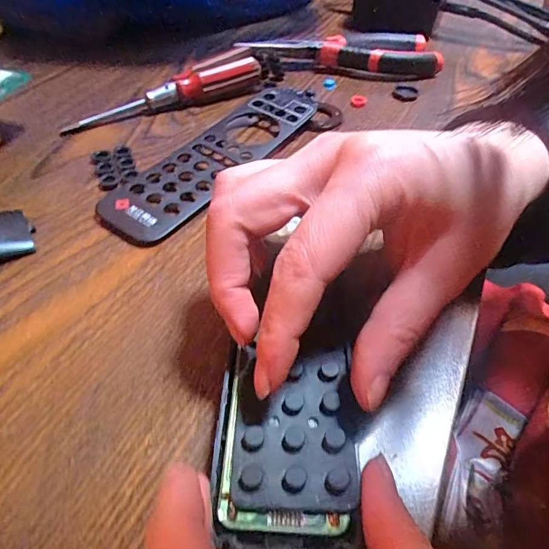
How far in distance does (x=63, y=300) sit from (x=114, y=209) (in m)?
0.055

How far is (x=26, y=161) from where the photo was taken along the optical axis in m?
0.250

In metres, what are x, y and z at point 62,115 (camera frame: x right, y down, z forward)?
(-0.140, -0.105, 0.287)

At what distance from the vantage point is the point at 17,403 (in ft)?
0.516

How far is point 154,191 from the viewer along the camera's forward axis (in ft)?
0.760

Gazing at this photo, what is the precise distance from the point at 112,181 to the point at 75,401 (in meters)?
0.128

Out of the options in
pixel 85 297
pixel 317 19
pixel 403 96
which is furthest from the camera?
pixel 317 19

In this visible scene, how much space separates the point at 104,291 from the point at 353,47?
10.48 inches

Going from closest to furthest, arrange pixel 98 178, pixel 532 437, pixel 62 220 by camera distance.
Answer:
1. pixel 62 220
2. pixel 98 178
3. pixel 532 437

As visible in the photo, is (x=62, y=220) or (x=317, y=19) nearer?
(x=62, y=220)

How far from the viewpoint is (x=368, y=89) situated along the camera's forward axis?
32.8 cm

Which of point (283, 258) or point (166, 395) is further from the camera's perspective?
point (166, 395)

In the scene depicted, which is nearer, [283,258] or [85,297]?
[283,258]

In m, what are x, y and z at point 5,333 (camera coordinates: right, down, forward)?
(-0.109, 0.024, 0.176)

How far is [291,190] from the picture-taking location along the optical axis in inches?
5.48

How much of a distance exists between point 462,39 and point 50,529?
1.484 ft

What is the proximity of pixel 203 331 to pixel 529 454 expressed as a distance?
22.0 cm

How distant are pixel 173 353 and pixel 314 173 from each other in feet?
0.298

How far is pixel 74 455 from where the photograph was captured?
14.6 centimetres

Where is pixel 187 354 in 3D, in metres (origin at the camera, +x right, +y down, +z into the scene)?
(-0.035, 0.032, 0.174)

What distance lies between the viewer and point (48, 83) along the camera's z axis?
299mm

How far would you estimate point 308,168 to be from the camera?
140mm

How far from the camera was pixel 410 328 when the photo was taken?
13.4 centimetres
